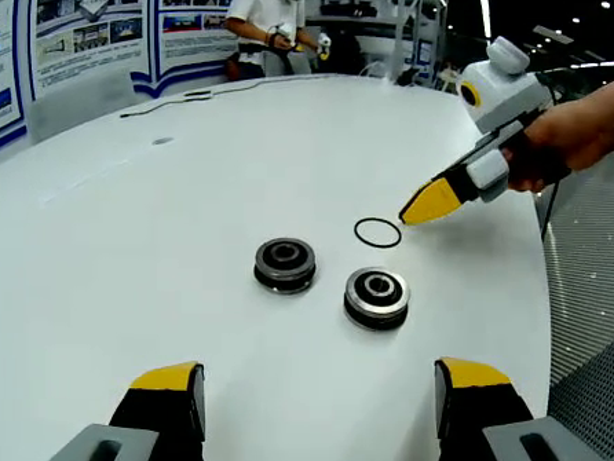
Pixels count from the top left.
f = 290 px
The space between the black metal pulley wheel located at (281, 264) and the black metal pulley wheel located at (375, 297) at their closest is 2.4 centimeters.
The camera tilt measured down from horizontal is 36°.
